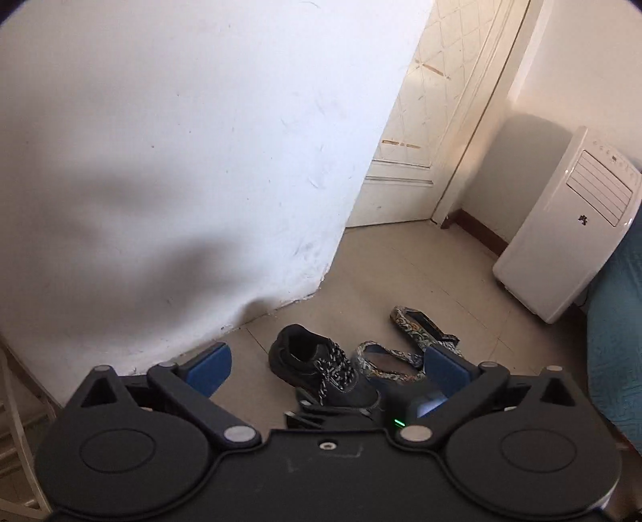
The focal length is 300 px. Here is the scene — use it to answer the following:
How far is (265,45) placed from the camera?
23.8 cm

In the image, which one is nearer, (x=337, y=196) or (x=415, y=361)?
(x=337, y=196)

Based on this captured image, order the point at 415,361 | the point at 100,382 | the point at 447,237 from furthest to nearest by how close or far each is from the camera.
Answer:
the point at 447,237 > the point at 415,361 > the point at 100,382

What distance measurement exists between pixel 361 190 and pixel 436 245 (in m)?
0.413

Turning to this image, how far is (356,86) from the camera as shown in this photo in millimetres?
363

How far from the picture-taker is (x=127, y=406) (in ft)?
0.205

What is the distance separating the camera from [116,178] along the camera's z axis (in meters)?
0.224

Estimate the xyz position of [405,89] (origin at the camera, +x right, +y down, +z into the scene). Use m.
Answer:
(0.213, -0.516, 0.697)

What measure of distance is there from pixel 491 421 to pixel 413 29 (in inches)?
20.13

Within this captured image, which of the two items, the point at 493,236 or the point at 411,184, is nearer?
the point at 411,184

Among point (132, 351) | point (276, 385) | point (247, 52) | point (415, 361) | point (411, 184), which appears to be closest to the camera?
point (247, 52)

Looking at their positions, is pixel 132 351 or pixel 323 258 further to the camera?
pixel 323 258

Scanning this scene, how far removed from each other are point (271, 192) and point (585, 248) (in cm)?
99.3

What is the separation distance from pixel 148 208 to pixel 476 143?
1184 mm

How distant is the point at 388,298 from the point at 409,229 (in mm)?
455

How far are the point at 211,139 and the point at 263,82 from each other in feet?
0.281

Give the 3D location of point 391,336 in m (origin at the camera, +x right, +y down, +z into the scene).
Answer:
(0.150, 0.145, 0.695)

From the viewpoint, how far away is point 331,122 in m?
0.386

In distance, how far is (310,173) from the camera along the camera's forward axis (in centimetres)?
43.2

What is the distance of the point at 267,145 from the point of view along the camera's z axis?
34.0 cm

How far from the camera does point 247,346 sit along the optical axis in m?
0.554

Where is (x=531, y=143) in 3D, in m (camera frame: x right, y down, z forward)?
(0.869, -0.567, 0.981)

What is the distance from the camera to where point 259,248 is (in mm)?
468
